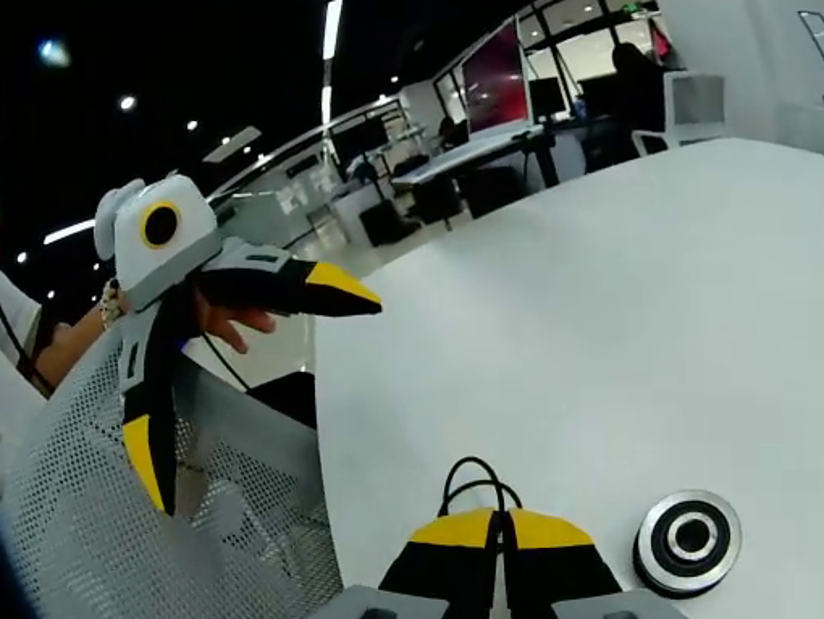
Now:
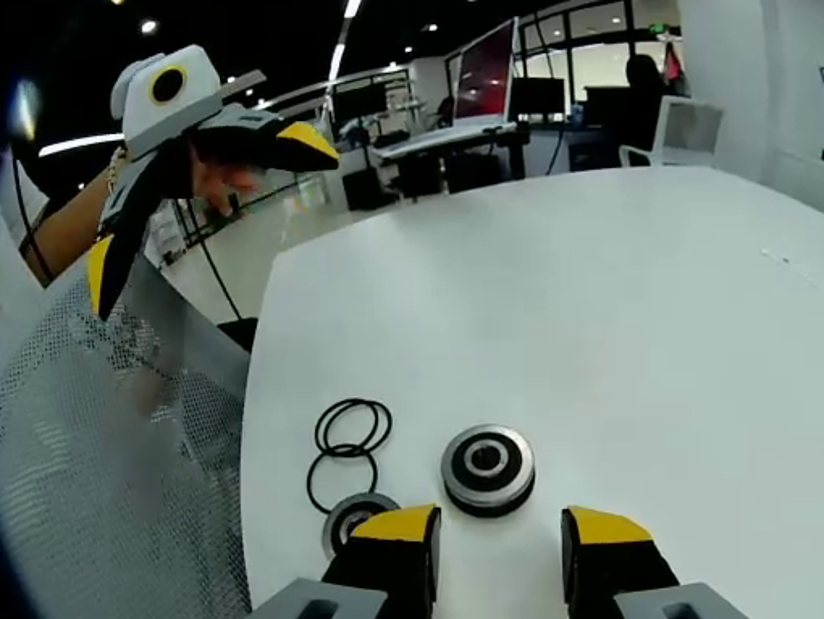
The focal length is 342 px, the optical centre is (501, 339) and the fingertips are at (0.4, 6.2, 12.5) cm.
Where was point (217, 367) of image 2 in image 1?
[276, 451]
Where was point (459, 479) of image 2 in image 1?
[664, 565]
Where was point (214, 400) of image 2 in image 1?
[281, 491]
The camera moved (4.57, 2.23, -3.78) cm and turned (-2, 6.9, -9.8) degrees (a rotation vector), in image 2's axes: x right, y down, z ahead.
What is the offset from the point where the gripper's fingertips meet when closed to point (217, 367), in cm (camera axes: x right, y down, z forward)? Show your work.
Same point in image 1: (276, 451)
Lens distortion: too large to triangulate
Estimated depth ≈ 21.8 cm
Right of the camera ≈ -24.4 cm
Down from the camera ≈ 2.4 cm
Offset = (right, down, depth) - fingertips = (-24.4, 2.4, 21.8) - (0.4, 6.2, 12.5) = (-24.8, -3.8, 9.3) cm
If I closed now, would that point be between the fingertips? no
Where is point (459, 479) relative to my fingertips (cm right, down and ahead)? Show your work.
Same point in image 1: (664, 565)
Lens distortion: too large to triangulate
Estimated depth ≈ 14.0 cm
Right of the camera ≈ -1.8 cm
Down from the camera ≈ 6.1 cm
Offset = (right, down, depth) - fingertips = (-1.8, 6.1, 14.0) - (0.4, 6.2, 12.5) = (-2.2, -0.1, 1.5) cm
If I closed now, would that point be between the fingertips? maybe
